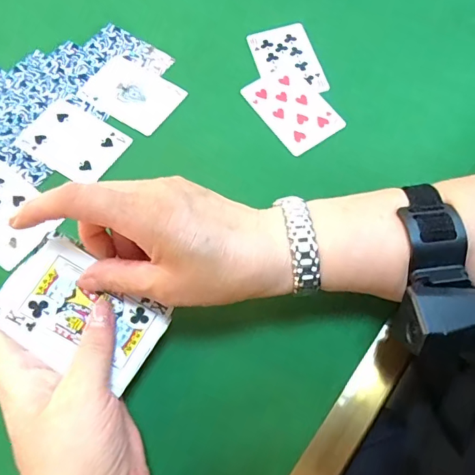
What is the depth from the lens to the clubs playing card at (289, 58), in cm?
44.3
